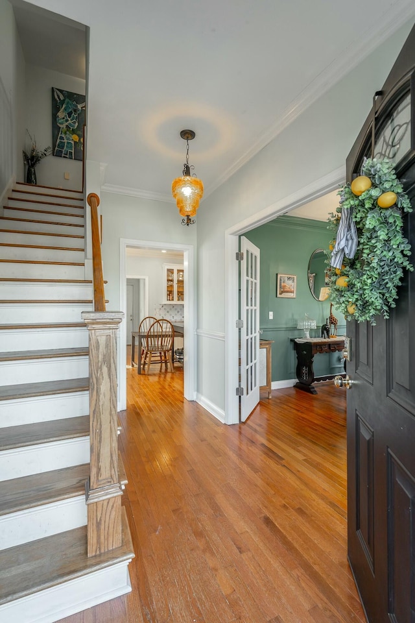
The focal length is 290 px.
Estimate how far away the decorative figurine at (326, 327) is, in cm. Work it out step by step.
Edge pixels: (326, 318), (326, 338)
Physical size: about 32.2 cm
Size in pixels = 338 - 318 = 20 px
Depth = focal length * physical size / size in pixels = 290 * 32.2 / 20 = 466.9 cm
